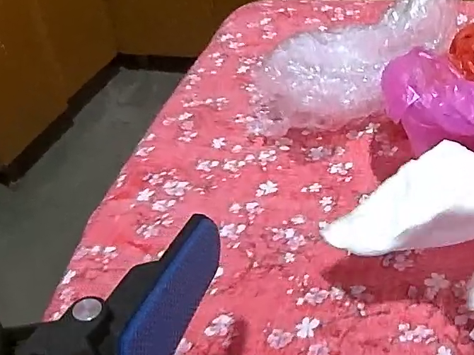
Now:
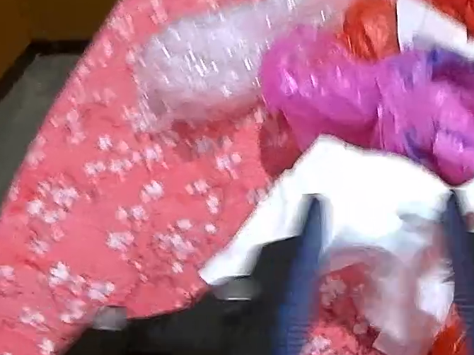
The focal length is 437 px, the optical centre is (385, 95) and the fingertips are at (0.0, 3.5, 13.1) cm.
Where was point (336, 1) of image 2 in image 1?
[445, 28]
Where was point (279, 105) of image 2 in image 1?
[401, 115]
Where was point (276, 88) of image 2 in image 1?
[399, 99]
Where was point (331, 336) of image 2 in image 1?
[433, 326]
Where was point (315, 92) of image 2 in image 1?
[434, 105]
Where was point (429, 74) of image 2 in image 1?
out of view
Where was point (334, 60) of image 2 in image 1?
[450, 78]
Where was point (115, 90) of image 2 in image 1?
[227, 97]
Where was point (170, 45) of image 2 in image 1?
[294, 57]
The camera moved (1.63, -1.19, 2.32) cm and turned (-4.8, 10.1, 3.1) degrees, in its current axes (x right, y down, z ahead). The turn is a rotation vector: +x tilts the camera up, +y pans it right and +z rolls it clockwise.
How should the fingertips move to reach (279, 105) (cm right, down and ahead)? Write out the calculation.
In image 1: (401, 115)
Lens distortion: small
Corrected for the turn = (401, 115) rotated by (4.8, -10.1, -3.1) degrees = (324, 80)
Shift in x = 324 - 279 = 45 px
Pixels from centre = 324 - 385 = -61 px
Depth = (focal length * move right - pixels from centre * move ahead) / shift = (437 * 1.63 - (-61) * 2.32) / 45 = (712.31 - (-141.52)) / 45 = 853.83 / 45 = 19.0 cm
Right of the camera = (x - centre x) * depth / focal length = (279 - 385) * 19.0 / 437 = -4.6 cm
Down from the camera = (y - centre y) * depth / focal length = (105 - 95) * 19.0 / 437 = 0.4 cm
Offset = (right, down, depth) - fingertips = (-4.6, 0.4, 19.0) - (0.0, 3.5, 13.1) = (-4.6, -3.1, 5.9) cm
If I closed now, would that point be between the fingertips? no
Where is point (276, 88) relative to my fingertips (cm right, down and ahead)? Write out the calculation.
In image 1: (399, 99)
Lens distortion: small
Corrected for the turn = (399, 99) rotated by (4.8, -10.1, -3.1) degrees = (321, 63)
Shift in x = 321 - 276 = 45 px
Pixels from centre = 321 - 385 = -64 px
Depth = (focal length * move right - pixels from centre * move ahead) / shift = (437 * 1.63 - (-64) * 2.32) / 45 = (712.31 - (-148.48)) / 45 = 860.79 / 45 = 19.1 cm
Right of the camera = (x - centre x) * depth / focal length = (276 - 385) * 19.1 / 437 = -4.8 cm
Down from the camera = (y - centre y) * depth / focal length = (88 - 95) * 19.1 / 437 = -0.3 cm
Offset = (right, down, depth) - fingertips = (-4.8, -0.3, 19.1) - (0.0, 3.5, 13.1) = (-4.8, -3.8, 6.0) cm
If I closed now, would that point be between the fingertips? no
